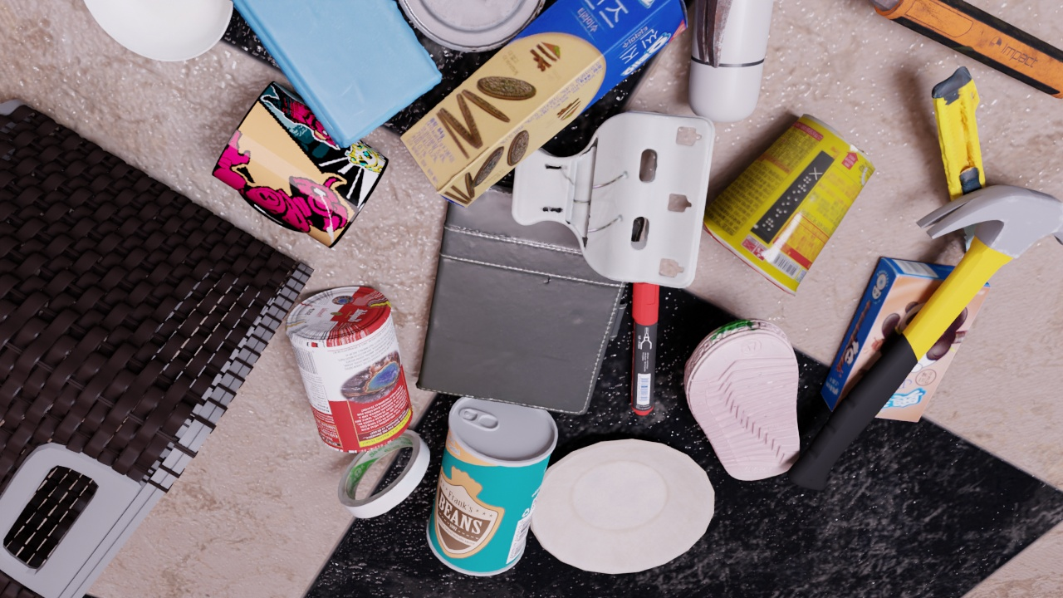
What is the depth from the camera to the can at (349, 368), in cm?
65.8
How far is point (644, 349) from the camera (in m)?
0.68
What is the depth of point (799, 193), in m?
0.54
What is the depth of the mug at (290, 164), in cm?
58.0
